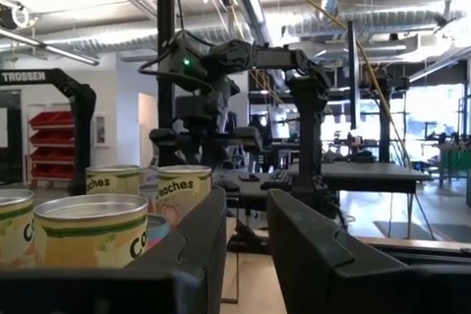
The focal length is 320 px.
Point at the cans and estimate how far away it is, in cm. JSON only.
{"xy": [89, 232], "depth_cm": 17.6}
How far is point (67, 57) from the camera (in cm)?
558.7
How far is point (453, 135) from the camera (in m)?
5.184
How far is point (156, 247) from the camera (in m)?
0.067
